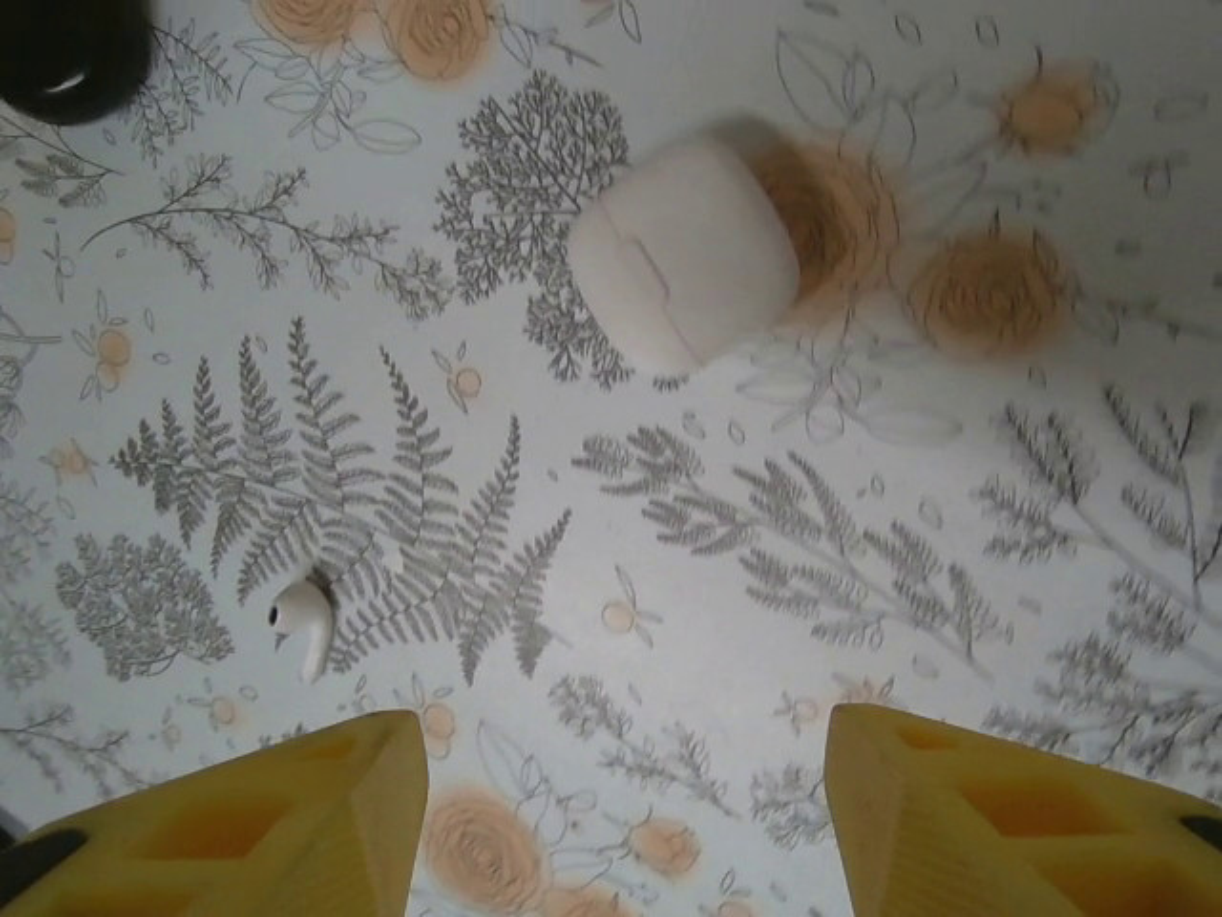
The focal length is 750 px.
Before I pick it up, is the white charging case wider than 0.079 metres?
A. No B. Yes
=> A
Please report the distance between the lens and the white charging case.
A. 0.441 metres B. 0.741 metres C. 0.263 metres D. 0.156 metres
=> D
